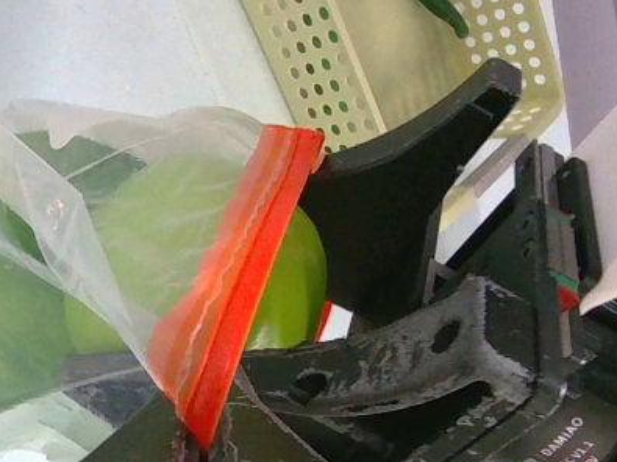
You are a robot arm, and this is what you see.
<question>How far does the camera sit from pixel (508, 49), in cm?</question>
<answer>58.3 centimeters</answer>
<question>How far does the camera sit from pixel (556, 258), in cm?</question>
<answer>15.5 centimeters</answer>
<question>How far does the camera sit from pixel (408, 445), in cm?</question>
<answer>14.4 centimeters</answer>
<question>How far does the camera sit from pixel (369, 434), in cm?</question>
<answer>15.0 centimeters</answer>
